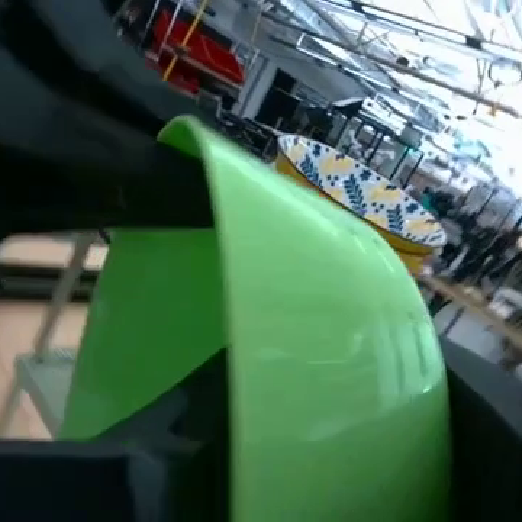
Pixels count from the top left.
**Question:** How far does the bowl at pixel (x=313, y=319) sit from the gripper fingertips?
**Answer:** around 3.9 centimeters

